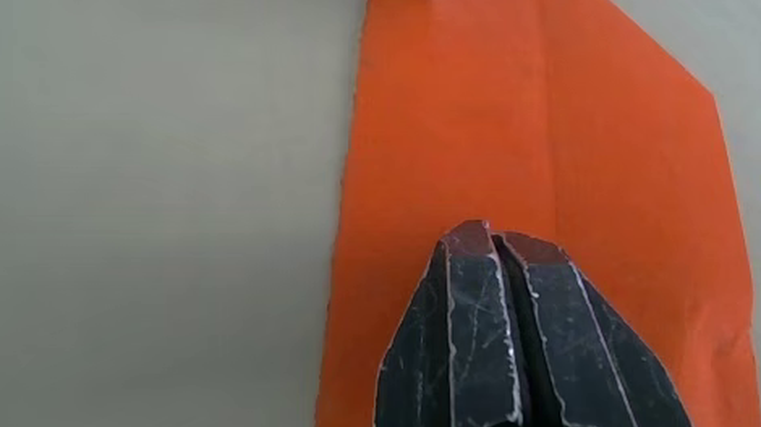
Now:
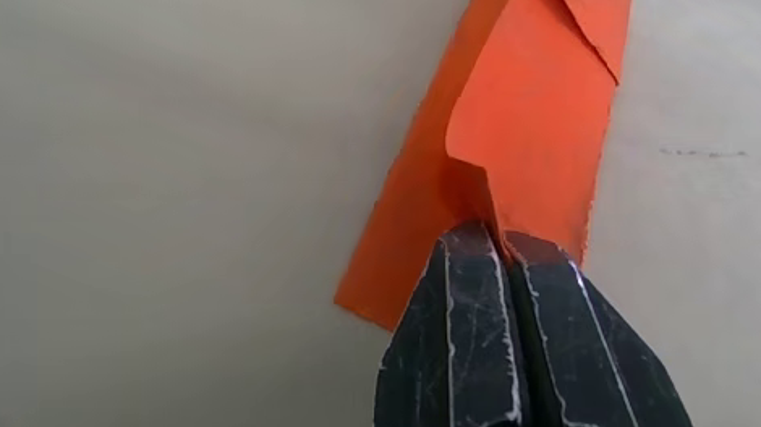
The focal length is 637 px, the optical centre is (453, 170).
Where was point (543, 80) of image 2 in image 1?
[465, 74]
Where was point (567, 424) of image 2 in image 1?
on the gripper
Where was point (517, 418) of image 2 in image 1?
on the gripper
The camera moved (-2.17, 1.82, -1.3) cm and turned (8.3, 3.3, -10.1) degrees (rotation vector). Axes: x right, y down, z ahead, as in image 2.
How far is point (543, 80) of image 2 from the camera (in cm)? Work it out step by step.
Same point in image 1: (465, 74)
Lens distortion: small
Without the rotation = (465, 74) rotated by (-8.3, -3.3, 10.1) degrees = (437, 167)
Shift in x = 437 - 543 = -106 px
Pixels from centre = 437 - 453 = -16 px
Depth = (focal length * move right - pixels from centre * move ahead) / shift = (637 * (-2.17) - (-16) * (-1.3)) / (-106) = (-1382.29 - 20.8) / (-106) = -1403.09 / (-106) = 13.2 cm
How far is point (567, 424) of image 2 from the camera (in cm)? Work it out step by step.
Same point in image 1: it moves with the camera, so can't triangulate
Estimated depth ~ 6.0 cm
